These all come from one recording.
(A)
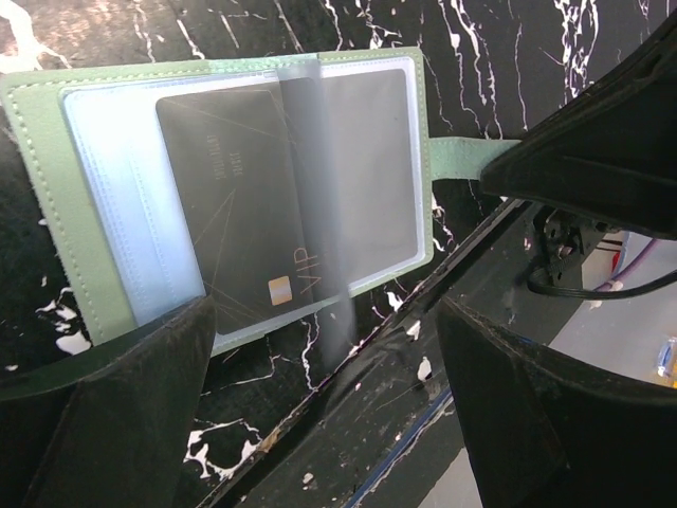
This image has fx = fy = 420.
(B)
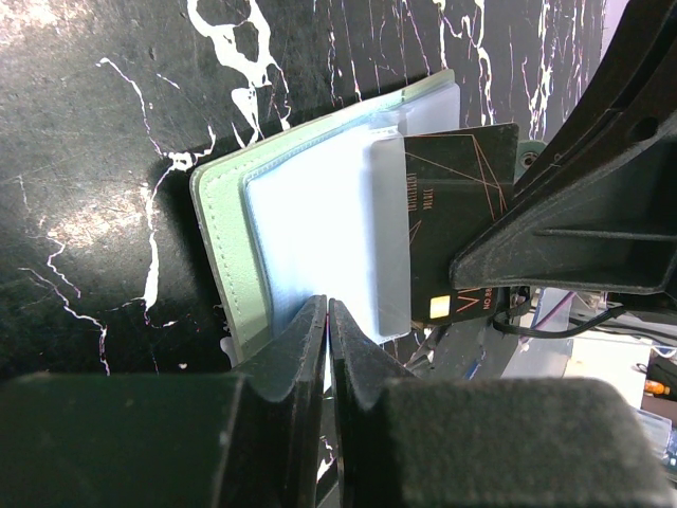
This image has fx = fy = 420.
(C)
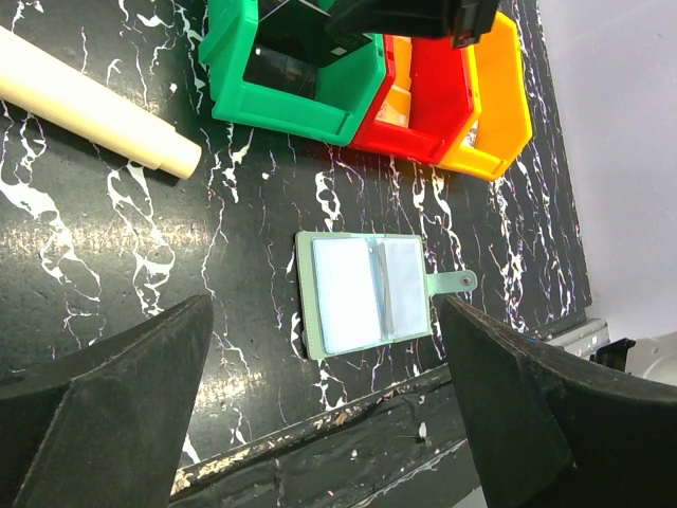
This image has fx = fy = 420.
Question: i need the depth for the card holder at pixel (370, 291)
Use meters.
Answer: 0.37

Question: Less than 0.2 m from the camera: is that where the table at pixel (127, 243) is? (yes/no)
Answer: no

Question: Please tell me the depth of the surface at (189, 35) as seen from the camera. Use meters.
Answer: 0.31

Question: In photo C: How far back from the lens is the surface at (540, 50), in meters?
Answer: 0.72

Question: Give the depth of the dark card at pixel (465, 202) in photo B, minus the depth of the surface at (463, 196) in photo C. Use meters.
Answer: -0.35

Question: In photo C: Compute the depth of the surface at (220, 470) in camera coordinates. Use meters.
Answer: 0.28

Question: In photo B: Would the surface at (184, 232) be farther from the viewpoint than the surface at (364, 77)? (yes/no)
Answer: no

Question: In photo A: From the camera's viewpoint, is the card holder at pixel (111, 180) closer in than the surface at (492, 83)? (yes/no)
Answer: yes

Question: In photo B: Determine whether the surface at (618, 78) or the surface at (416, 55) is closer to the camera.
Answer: surface at (618, 78)

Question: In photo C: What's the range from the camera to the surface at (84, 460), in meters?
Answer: 0.07

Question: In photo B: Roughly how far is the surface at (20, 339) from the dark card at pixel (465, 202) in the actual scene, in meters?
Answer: 0.14

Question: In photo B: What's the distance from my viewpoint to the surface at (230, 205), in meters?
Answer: 0.11

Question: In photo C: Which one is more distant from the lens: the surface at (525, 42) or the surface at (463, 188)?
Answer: surface at (525, 42)

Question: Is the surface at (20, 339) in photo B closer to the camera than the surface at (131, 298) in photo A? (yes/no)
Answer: yes

